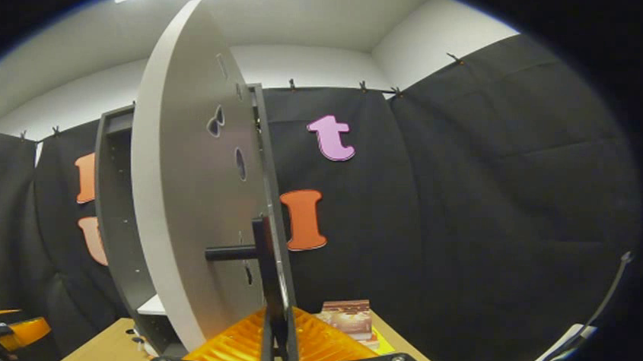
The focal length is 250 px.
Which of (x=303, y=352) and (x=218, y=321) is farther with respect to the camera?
(x=218, y=321)

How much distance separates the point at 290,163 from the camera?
0.97 m

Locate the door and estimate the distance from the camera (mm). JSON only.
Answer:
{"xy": [183, 188], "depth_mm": 98}

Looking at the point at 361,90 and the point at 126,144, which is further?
the point at 361,90

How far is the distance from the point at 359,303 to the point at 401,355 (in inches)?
31.02

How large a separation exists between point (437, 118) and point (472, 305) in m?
0.92

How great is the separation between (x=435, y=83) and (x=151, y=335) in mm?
1489

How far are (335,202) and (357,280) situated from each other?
38.9 centimetres

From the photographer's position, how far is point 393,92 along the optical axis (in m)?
1.16

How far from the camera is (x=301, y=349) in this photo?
0.07m

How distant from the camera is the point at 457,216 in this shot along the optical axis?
2.937ft

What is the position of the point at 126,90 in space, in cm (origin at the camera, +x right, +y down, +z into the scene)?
(-122.5, -76.7, 113.4)

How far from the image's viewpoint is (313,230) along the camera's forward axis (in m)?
0.94

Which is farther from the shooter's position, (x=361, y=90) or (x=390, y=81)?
(x=390, y=81)

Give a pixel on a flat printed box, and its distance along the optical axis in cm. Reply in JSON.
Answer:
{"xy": [347, 318], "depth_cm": 63.1}

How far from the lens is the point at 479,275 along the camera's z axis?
774mm

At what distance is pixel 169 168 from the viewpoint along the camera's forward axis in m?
0.09

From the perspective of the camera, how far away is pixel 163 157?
8.4cm

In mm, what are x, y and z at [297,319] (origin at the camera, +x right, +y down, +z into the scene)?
(-10, 81, 106)
